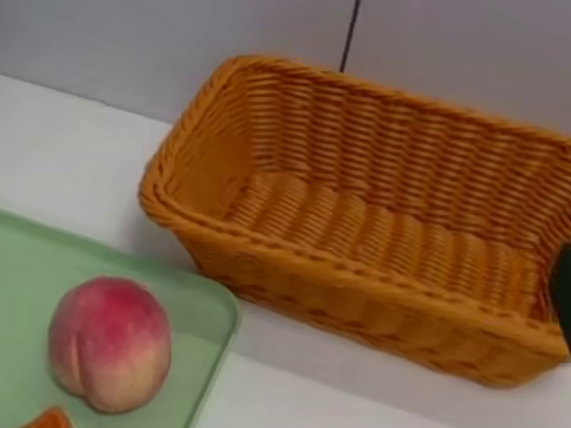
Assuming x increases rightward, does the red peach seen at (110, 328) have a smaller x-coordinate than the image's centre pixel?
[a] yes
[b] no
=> a
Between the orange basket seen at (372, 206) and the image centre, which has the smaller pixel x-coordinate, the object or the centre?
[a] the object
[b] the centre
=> b
